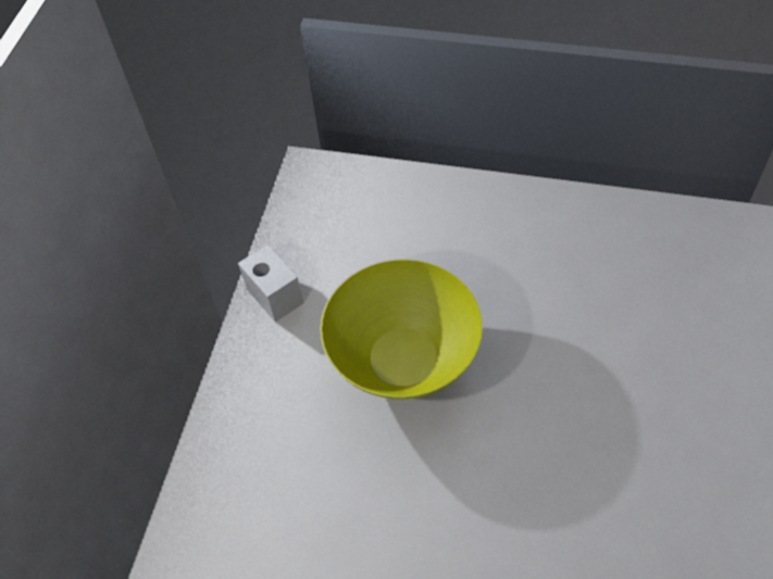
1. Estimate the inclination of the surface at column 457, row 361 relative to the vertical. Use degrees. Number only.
37
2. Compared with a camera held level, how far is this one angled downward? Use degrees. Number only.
56
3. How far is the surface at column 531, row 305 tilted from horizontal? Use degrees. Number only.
0
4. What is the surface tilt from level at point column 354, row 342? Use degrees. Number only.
49
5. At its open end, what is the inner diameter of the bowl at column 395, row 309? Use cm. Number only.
20
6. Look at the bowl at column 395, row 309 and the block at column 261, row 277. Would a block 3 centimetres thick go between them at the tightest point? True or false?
True.
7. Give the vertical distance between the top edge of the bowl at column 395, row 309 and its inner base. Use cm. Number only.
8
